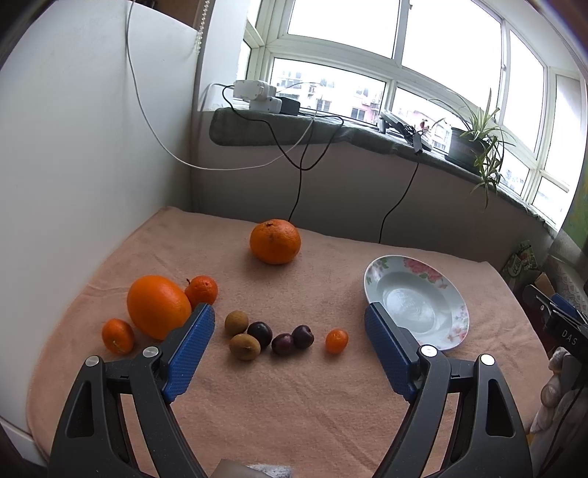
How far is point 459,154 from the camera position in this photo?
50.4 cm

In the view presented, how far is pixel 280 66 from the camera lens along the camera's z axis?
37.35 inches

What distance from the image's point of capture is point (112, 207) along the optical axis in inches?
9.97

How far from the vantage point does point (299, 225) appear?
0.559m

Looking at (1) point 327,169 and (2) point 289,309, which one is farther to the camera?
(1) point 327,169

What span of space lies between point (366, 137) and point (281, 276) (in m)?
0.362

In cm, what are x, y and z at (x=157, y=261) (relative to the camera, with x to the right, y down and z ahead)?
(-19.4, 2.5, 29.0)

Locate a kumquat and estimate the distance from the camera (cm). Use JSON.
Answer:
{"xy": [337, 341], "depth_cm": 21.7}

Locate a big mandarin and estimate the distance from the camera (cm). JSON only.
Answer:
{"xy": [275, 241], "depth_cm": 30.6}

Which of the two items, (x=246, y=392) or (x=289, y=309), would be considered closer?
(x=246, y=392)

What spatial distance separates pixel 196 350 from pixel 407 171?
553 mm

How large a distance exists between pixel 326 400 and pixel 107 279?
30.6 cm

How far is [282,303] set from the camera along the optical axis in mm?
274

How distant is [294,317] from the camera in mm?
259

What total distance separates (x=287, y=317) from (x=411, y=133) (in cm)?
59.6

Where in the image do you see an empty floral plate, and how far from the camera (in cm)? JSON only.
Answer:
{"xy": [455, 331], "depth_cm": 23.2}

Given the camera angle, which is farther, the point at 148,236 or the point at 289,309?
the point at 148,236

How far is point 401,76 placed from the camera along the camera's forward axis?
2.851 feet

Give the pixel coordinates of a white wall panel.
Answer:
[74, 166]

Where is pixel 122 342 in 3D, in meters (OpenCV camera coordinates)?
(-0.162, 0.094, 0.160)

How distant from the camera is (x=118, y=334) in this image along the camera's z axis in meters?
0.160
